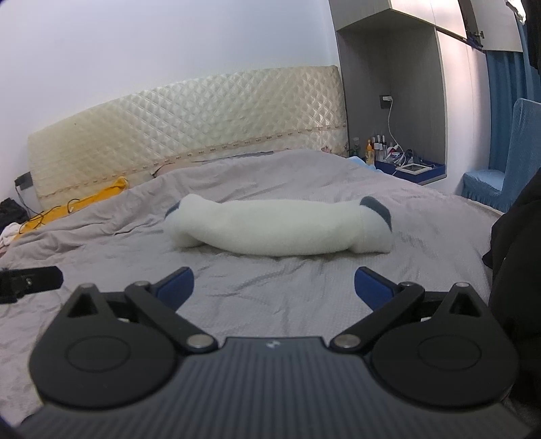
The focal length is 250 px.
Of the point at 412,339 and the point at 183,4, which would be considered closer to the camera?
the point at 412,339

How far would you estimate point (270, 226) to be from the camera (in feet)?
1.698

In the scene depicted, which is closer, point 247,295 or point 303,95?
point 247,295

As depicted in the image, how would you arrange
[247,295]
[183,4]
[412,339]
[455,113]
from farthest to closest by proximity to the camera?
1. [455,113]
2. [183,4]
3. [247,295]
4. [412,339]

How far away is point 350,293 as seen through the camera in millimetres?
380

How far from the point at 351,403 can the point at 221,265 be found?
49.5cm

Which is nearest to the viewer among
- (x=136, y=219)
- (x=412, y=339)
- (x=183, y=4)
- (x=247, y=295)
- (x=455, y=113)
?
(x=412, y=339)

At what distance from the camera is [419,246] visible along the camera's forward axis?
45.4 centimetres

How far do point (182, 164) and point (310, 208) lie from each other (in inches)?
30.66

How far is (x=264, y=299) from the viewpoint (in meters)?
0.397

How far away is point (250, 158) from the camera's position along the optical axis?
955mm

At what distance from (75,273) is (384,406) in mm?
761

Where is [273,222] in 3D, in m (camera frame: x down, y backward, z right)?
(0.029, -0.521, -0.006)

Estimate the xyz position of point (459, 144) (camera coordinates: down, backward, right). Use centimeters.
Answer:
(-38.7, -117.4, 109.9)

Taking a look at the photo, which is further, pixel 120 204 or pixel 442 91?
pixel 442 91

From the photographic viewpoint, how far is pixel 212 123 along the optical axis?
1.139 meters

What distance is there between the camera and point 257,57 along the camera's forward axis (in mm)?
1196

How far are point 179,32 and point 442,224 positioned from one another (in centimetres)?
143.8

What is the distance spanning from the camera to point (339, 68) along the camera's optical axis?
1272mm

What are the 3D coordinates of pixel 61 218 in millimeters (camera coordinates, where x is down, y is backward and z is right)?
(39, -716, -845)

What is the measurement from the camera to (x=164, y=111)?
1055 mm

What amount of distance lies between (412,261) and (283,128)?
0.990m

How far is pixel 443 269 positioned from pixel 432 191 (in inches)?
16.57
